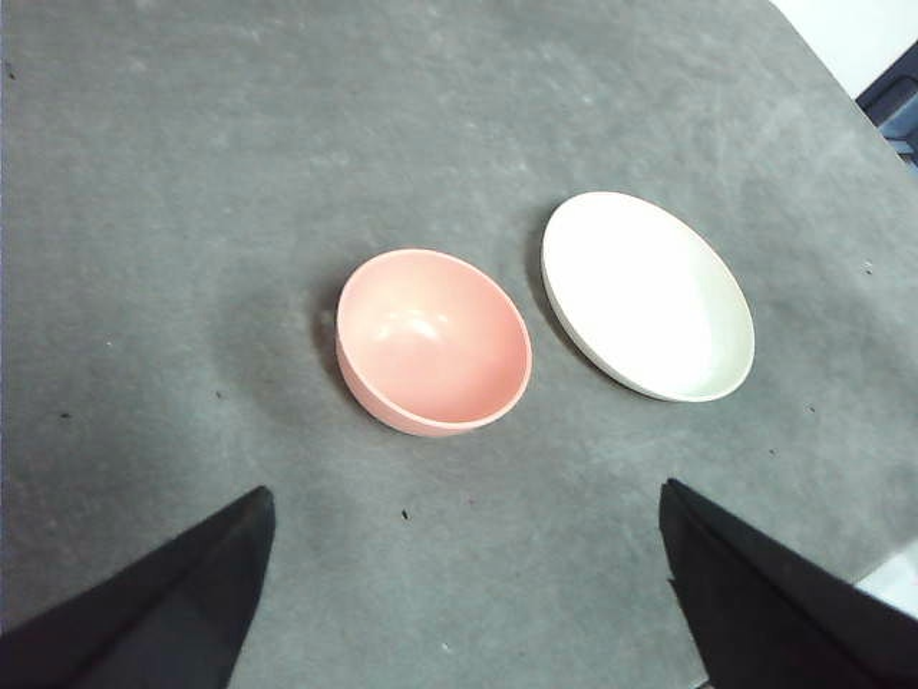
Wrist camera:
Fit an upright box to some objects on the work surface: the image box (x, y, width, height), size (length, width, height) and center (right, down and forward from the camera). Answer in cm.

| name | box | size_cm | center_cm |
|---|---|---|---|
| pink bowl | [337, 248, 195, 188] | [12.4, 11.5, 5.6] | [-2.2, 0.5, 40.0] |

